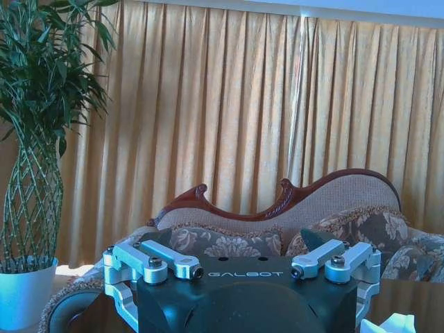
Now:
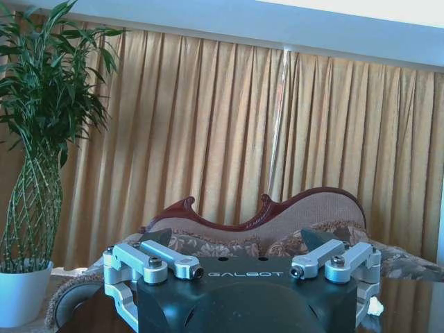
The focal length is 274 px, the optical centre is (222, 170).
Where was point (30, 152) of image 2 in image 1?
[23, 141]
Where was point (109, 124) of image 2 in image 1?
[110, 108]
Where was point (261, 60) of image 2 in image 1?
[275, 29]
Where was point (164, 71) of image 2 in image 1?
[167, 46]
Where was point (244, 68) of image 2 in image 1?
[257, 39]
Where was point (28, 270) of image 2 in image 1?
[30, 270]
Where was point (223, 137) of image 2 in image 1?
[236, 118]
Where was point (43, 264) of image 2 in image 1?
[47, 262]
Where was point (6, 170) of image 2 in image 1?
[6, 162]
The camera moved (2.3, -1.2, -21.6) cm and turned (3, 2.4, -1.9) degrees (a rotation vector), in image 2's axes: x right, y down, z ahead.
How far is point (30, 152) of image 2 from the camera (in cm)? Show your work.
Match in image 1: (23, 141)
Lens distortion: small
Without the rotation = (23, 141) rotated by (-3, -2.4, 1.9) degrees = (7, 148)
Shift in x = 7 - 30 = -23 px
Pixels from centre = 7 - 222 = -215 px
Depth = (focal length * move right - pixels from centre * move ahead) / shift = (274 * 2.3 - (-215) * (-21.6)) / (-23) = (630.2 - 4644) / (-23) = -4013.8 / (-23) = 174.5 cm
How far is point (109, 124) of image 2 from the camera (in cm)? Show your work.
Match in image 1: (110, 108)
Lens distortion: small
Without the rotation = (110, 108) rotated by (-3, -2.4, 1.9) degrees = (100, 118)
Shift in x = 100 - 109 = -9 px, too small to triangulate
Estimated depth ~ 251.2 cm
